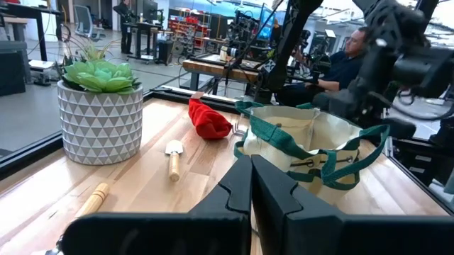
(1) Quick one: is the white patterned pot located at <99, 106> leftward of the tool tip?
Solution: yes
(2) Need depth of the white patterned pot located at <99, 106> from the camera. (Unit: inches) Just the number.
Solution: 13.9
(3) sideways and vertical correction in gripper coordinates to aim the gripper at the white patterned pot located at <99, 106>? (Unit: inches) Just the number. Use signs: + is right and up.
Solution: -8.3, -1.3
